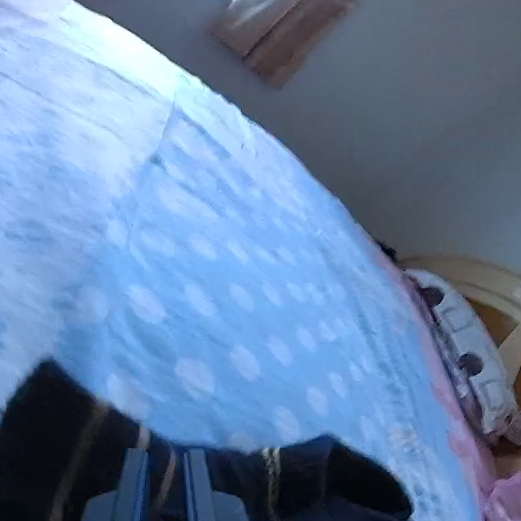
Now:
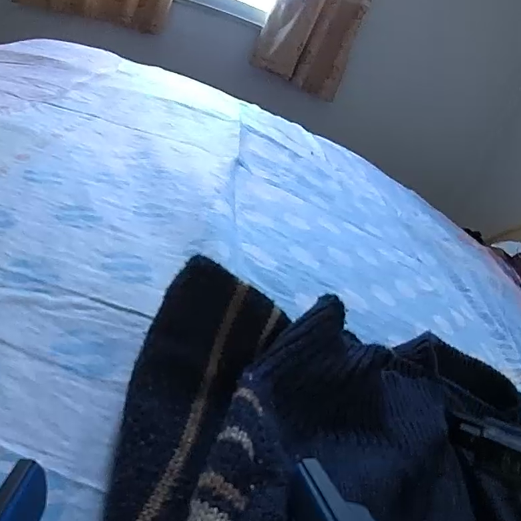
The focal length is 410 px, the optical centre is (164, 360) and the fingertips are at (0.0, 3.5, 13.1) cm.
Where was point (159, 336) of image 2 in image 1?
out of view
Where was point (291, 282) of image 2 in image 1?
[176, 341]
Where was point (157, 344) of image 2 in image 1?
out of view
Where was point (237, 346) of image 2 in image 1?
[90, 480]
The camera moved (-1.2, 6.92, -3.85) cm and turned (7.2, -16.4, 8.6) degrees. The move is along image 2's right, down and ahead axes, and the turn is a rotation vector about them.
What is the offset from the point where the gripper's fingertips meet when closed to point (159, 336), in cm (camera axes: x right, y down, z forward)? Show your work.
Same point in image 1: out of view, so can't triangulate
Depth ≈ 17.1 cm
Right of the camera = (x - centre x) * depth / focal length = (159 - 164) * 17.1 / 410 = -0.2 cm
Down from the camera = (y - centre y) * depth / focal length = (336 - 360) * 17.1 / 410 = -1.0 cm
From the fingertips = (right, down, depth) - fingertips = (-0.2, -1.0, 17.1) - (0.0, 3.5, 13.1) = (-0.2, -4.5, 4.0) cm
Between the fingers? no
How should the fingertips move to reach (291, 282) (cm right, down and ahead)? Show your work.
Same point in image 1: (176, 341)
Lens distortion: small
Corrected for the turn = (176, 341) rotated by (-7.2, 16.4, -8.6) degrees = (298, 382)
Shift in y = 382 - 282 = 100 px
Pixels from centre = 382 - 360 = 22 px
Depth = (focal length * move down - pixels from centre * move ahead) / shift = (410 * 6.92 - 22 * (-3.85)) / 100 = (2837.2 - (-84.7)) / 100 = 2921.9 / 100 = 29.2 cm
Right of the camera ≈ 9.5 cm
Down from the camera ≈ -5.9 cm
From the fingertips = (right, down, depth) - fingertips = (9.5, -5.9, 29.2) - (0.0, 3.5, 13.1) = (9.5, -9.4, 16.1) cm
Between the fingers? no
